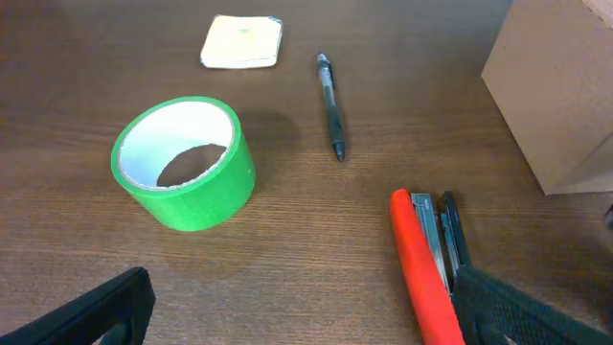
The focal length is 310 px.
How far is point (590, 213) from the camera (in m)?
0.211
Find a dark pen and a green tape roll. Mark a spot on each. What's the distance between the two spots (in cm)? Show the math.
Dark pen: pixel (332, 113), depth ≈ 27.6 cm
Green tape roll: pixel (190, 123), depth ≈ 24.6 cm
Difference in the image plane ≈ 11.6 cm
Depth difference = 27.6 - 24.6 = 3.0 cm
Straight-line distance = √(difference in the image plane² + depth difference²) = √(11.6² + 3.0²) = 12.0 cm
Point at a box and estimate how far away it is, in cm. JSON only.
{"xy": [548, 72], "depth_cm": 21.0}
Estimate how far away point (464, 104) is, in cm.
27.7
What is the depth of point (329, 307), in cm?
19.0
